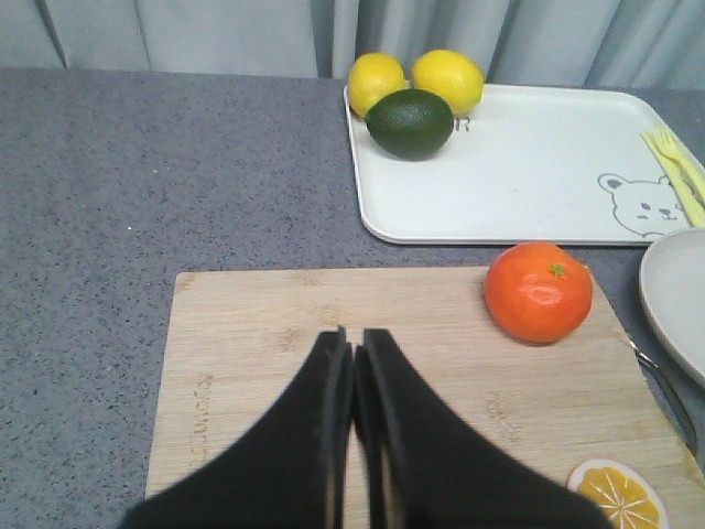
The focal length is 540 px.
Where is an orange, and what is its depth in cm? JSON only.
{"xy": [537, 285], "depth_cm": 36.3}
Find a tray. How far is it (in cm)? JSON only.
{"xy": [546, 164], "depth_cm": 57.1}
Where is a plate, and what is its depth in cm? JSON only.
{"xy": [672, 270], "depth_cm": 47.0}
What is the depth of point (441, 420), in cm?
7.9
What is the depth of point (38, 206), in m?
0.45
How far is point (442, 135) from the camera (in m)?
0.52
